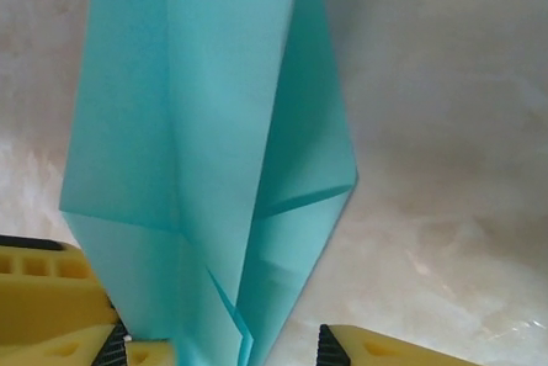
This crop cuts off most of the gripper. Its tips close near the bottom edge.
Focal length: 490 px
Say the depth of the paper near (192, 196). Report lengths in inches. No need to be exact.
Answer: about 6in
